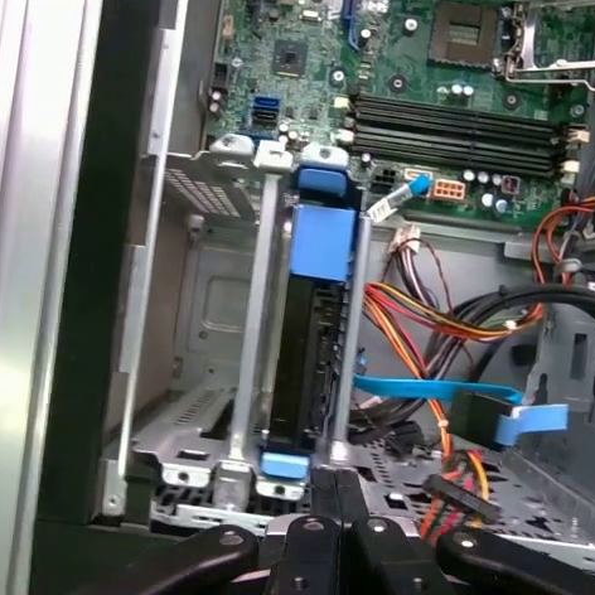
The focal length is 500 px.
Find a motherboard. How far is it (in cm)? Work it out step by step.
Pixel: (388, 75)
Edge pixels: (213, 78), (584, 116)
Size in pixels = √((584 − 213)² + (116 − 78)²) = 373 px
Actual size ≈ 24.4 cm
Distance from the camera = focal length × actual size ÷ size in pixels = 500 × 24.4 ÷ 373 = 32.7 cm
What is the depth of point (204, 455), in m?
0.20
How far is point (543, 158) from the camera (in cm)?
32.1
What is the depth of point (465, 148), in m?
0.32
